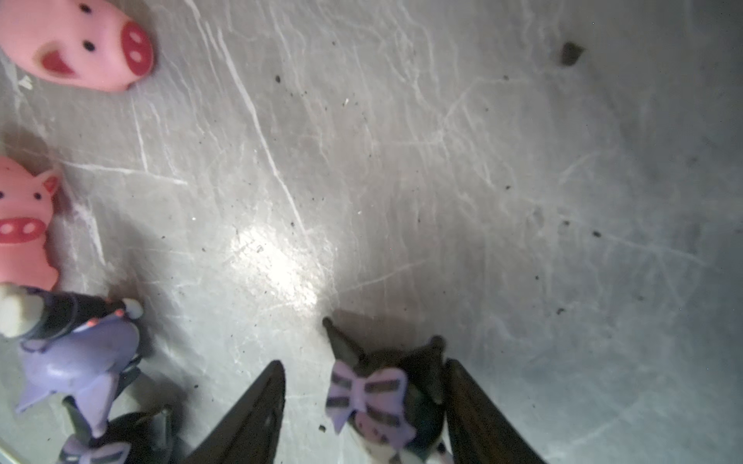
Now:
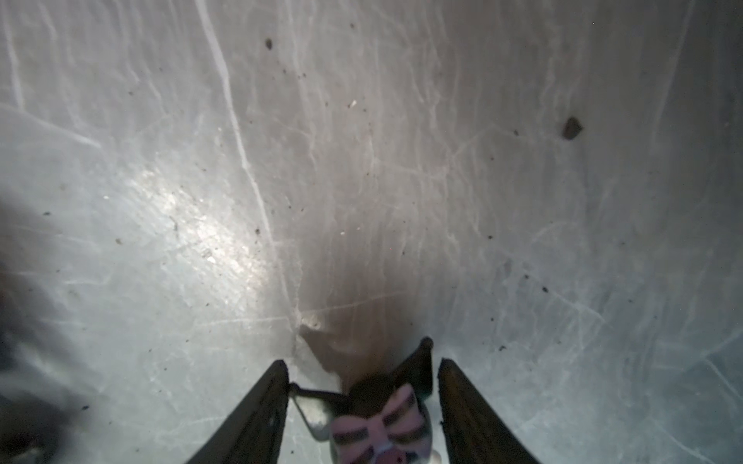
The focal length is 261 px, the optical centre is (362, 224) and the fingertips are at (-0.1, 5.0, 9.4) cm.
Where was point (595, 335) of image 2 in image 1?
[696, 284]
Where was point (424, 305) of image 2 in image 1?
[453, 271]
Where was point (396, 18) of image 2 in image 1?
[366, 23]
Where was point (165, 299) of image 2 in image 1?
[236, 291]
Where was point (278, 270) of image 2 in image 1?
[313, 255]
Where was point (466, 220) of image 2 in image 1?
[476, 175]
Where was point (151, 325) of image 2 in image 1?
[230, 314]
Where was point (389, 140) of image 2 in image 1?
[382, 122]
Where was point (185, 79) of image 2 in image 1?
[229, 122]
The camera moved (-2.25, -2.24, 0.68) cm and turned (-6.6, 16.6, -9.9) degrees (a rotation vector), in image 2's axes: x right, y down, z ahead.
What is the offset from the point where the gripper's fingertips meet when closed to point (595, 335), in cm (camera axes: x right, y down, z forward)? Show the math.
In image 1: (696, 284)
Lens distortion: small
Without the rotation = (696, 284) rotated by (6.6, -16.6, 9.9) degrees = (535, 279)
Shift in x = 535 − 595 = -60 px
Pixels from centre = 535 − 362 = 173 px
Depth = (focal length × move right − pixels from centre × move ahead) / shift = (261 × (-2.25) − 173 × 0.68) / (-60) = (-587.25 − 117.64) / (-60) = -704.89 / (-60) = 11.7 cm
Right of the camera ≈ 10.4 cm
Down from the camera ≈ 4.7 cm
From the fingertips = (right, down, depth) − fingertips = (10.4, 4.7, 11.7) − (-0.1, 5.0, 9.4) = (10.5, -0.3, 2.3) cm
Between the fingers? no
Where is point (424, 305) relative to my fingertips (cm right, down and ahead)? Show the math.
In image 1: (453, 271)
Lens distortion: small
Without the rotation = (453, 271) rotated by (6.6, -16.6, 9.9) degrees = (367, 246)
Shift in y = 246 − 305 = -59 px
Pixels from centre = 246 − 224 = 22 px
Depth = (focal length × move down − pixels from centre × move ahead) / shift = (261 × (-2.24) − 22 × 0.68) / (-59) = (-584.64 − 14.96) / (-59) = -599.6 / (-59) = 10.2 cm
Right of the camera ≈ 2.4 cm
Down from the camera ≈ 3.0 cm
From the fingertips = (right, down, depth) − fingertips = (2.4, 3.0, 10.2) − (-0.1, 5.0, 9.4) = (2.5, -2.0, 0.8) cm
Between the fingers? no
